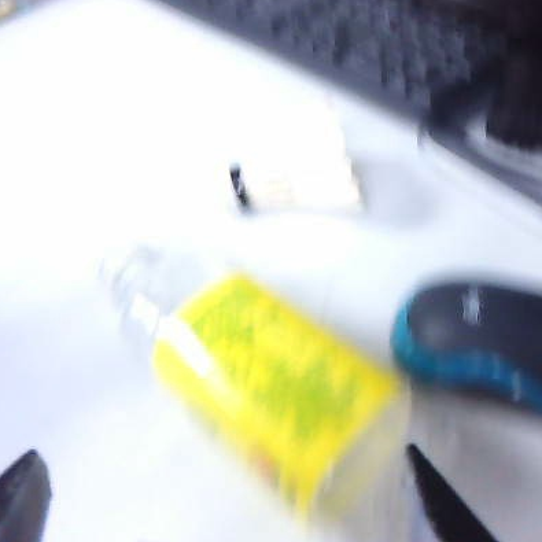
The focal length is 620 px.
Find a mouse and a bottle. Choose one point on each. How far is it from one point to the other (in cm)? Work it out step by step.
Mouse: pixel (513, 353), depth ≈ 24.4 cm
Bottle: pixel (280, 399), depth ≈ 21.4 cm
Difference across the image ≈ 9.1 cm
Depth difference = 24.4 - 21.4 = 3.0 cm
Total distance = √(difference across the image² + depth difference²) = √(9.1² + 3.0²) = 9.6 cm
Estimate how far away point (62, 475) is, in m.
0.26
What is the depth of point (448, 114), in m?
0.38
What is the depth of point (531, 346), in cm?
24.5
